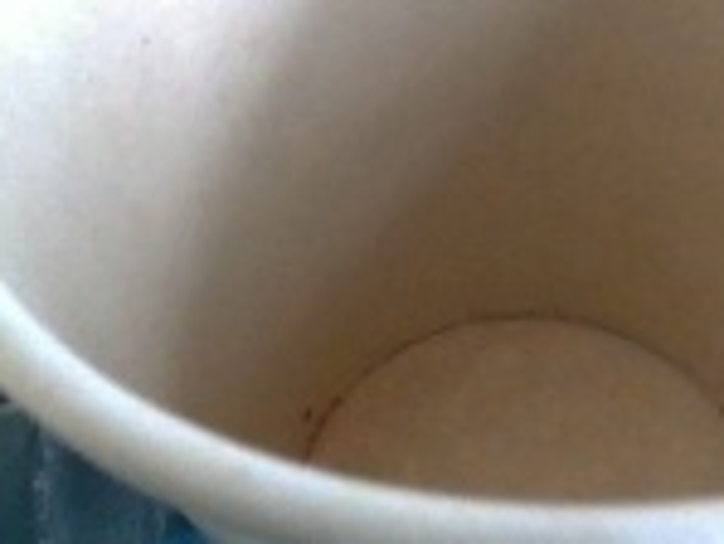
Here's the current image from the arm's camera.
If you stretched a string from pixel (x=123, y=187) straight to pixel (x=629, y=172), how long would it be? ~6.7 centimeters.
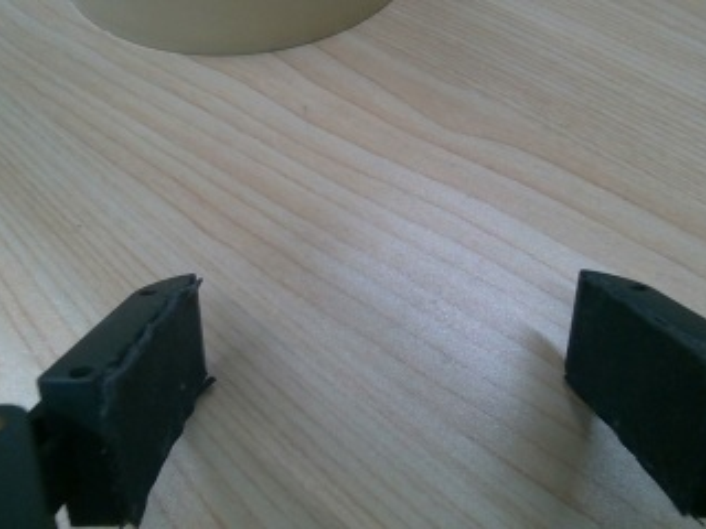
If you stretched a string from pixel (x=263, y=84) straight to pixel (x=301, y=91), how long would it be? ~1.2 centimeters.
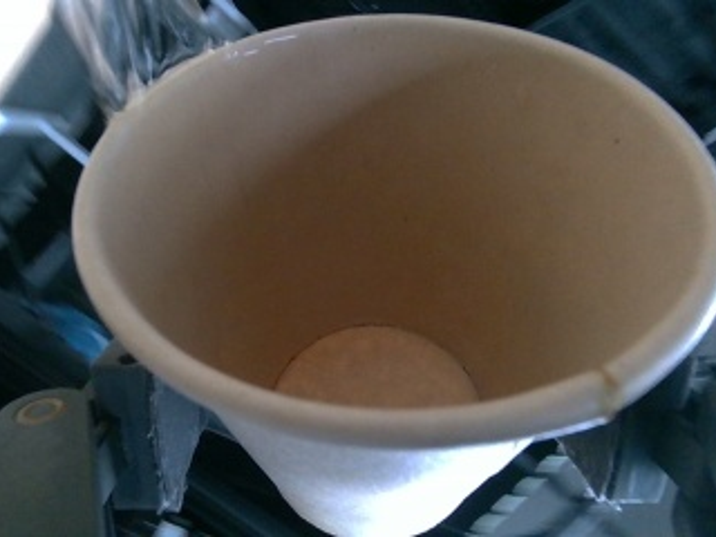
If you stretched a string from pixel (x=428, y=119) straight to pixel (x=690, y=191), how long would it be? ~4.8 centimeters.
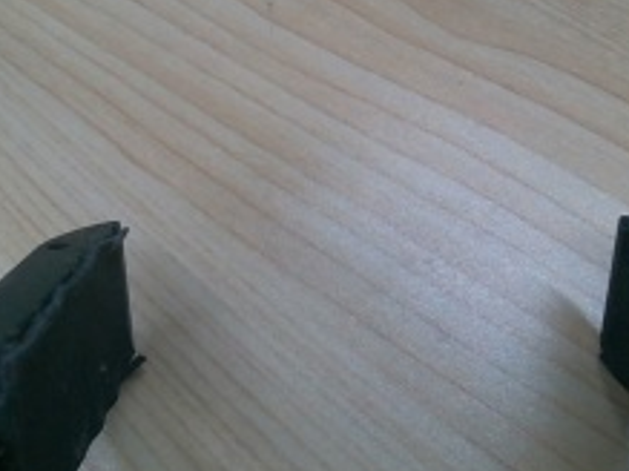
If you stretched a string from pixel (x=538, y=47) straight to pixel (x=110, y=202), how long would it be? ~9.5 centimeters.
